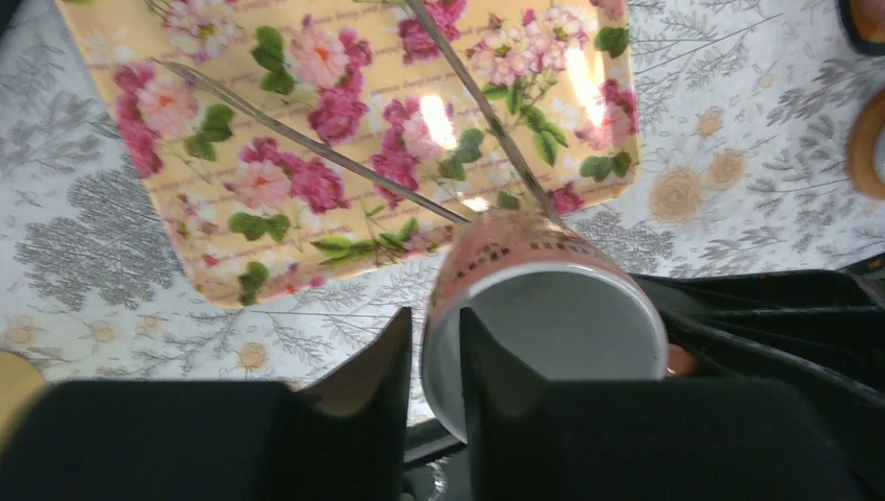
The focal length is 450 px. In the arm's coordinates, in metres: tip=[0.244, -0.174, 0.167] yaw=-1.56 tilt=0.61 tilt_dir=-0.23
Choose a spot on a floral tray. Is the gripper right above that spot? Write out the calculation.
Floral tray: pixel (281, 223)
Spot straight below the gripper: (403, 220)
Error right in the picture ≈ -0.076 m
Error up in the picture ≈ 0.001 m
Picture right, in the arm's axes = (cos(yaw), sin(yaw)) = (cos(-1.56), sin(-1.56)) = (0.011, -1.000)
Picture up, in the arm's axes = (-sin(yaw), cos(yaw)) = (1.000, 0.011)
Move = error right × picture right + error up × picture up = -0.076 × (0.011, -1.000) + 0.001 × (1.000, 0.011) = (0.000, 0.076) m
Target = tip + move = (0.244, -0.174) + (0.000, 0.076) = (0.244, -0.098) m
Length of the move = √(0.000² + 0.076²) = 0.076 m
Lined up (within 0.02 m)? 0.076 ≥ 0.02, so no
